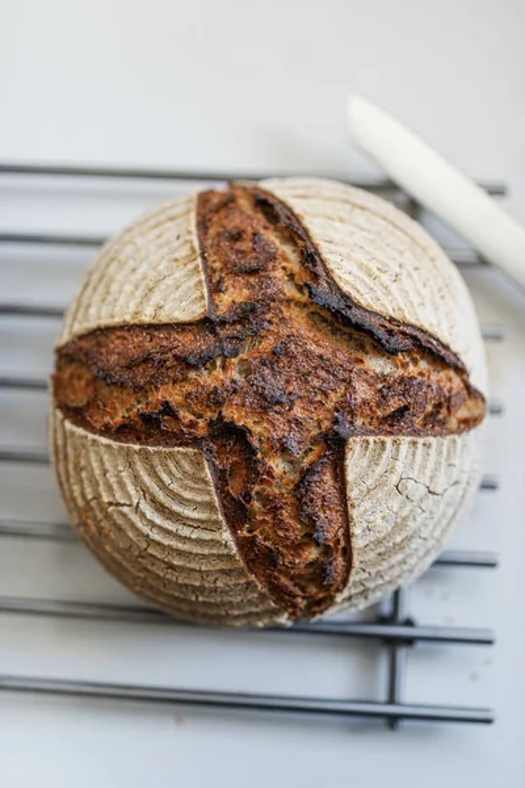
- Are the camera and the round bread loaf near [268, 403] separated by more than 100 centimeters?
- No
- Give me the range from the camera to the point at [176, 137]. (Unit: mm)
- 830 millimeters
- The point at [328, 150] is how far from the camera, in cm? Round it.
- 82 centimeters
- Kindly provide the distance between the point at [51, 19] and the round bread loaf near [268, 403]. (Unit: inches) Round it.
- 12 inches
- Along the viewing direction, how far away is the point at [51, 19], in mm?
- 833 millimeters
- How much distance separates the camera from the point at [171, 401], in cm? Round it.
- 66 centimeters
